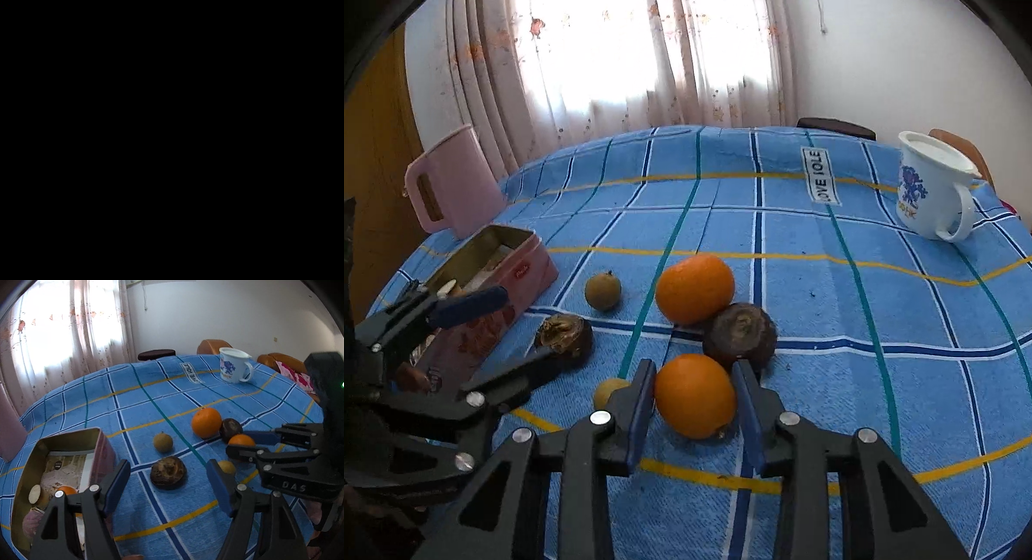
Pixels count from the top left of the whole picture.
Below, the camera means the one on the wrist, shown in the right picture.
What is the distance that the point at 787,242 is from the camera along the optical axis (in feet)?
0.69

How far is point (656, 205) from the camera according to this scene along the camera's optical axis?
11.54 inches

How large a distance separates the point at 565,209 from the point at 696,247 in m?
0.23

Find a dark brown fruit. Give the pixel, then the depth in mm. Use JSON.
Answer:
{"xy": [740, 336], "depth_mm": 128}

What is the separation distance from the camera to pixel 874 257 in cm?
18.4

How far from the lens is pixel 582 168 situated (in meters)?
0.40

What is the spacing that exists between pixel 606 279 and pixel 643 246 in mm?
65

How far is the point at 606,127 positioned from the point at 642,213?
109.4 cm

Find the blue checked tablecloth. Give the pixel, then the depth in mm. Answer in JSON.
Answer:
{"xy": [820, 303], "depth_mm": 156}

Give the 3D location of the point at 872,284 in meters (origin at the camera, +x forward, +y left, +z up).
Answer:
(0.161, -0.134, -0.001)

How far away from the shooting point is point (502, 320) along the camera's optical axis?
180 mm

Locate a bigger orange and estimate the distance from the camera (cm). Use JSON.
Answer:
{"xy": [694, 289], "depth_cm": 14.0}

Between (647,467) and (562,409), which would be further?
(562,409)

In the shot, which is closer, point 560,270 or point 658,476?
point 658,476

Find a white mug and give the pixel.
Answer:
[930,191]

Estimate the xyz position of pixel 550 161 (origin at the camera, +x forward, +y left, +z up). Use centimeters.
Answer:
(42.4, 26.1, 23.0)

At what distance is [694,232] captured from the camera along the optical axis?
0.24 m

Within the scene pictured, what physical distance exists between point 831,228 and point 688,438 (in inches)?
8.43

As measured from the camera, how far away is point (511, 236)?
0.800ft

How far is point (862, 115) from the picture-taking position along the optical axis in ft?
4.99

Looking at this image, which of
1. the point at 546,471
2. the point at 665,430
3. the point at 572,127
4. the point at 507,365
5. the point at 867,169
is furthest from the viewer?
the point at 572,127
